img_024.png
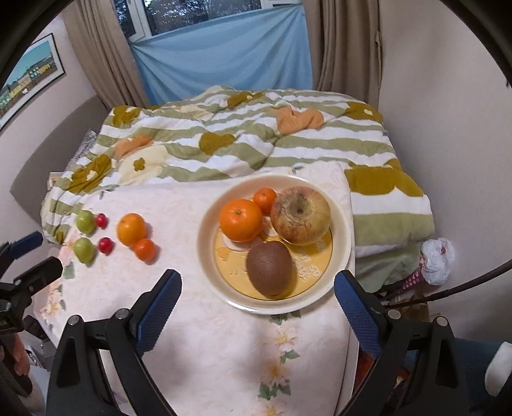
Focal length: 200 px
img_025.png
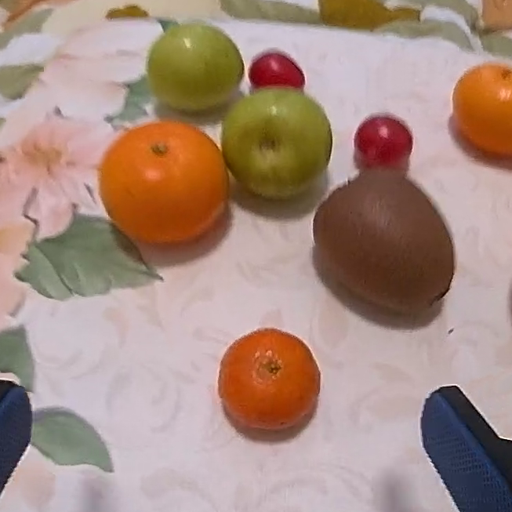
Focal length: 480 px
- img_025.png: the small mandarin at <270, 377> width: 1.4 inches
